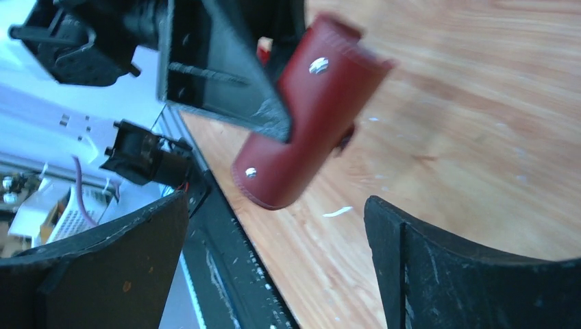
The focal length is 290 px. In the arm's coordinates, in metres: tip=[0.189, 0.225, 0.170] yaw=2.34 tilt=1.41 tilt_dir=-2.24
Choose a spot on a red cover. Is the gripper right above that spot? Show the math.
Red cover: pixel (275, 167)
Going straight down, the gripper lands at: (399, 246)
Offset right in the picture ~ -0.002 m
Offset up in the picture ~ 0.019 m
Picture right, in the arm's axes = (cos(yaw), sin(yaw)) = (cos(2.34), sin(2.34)) = (-0.696, 0.718)
Picture up, in the arm's axes = (-sin(yaw), cos(yaw)) = (-0.718, -0.696)
Move = offset right * picture right + offset up * picture up = -0.002 * (-0.696, 0.718) + 0.019 * (-0.718, -0.696) = (-0.012, -0.015) m
Goal = tip + move = (0.189, 0.225) + (-0.012, -0.015) = (0.177, 0.210) m
Length of the move = sqrt((-0.012)**2 + (-0.015)**2) = 0.019 m
Lined up (within 0.02 m)? 0.019 < 0.02, so yes
